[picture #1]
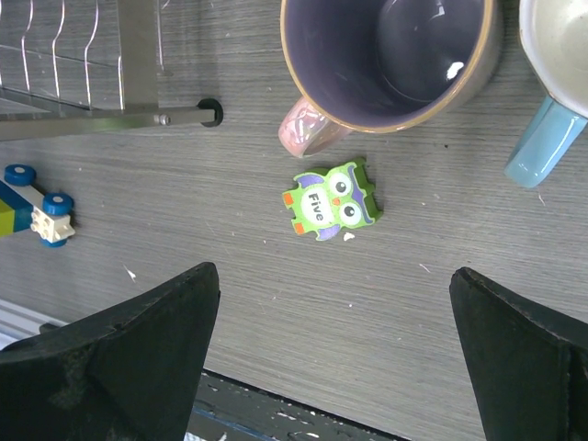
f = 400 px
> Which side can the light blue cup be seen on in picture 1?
Right.
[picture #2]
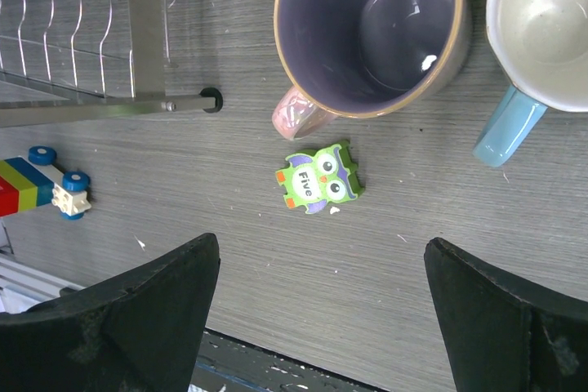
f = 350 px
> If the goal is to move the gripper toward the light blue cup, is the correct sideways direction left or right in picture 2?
Right.
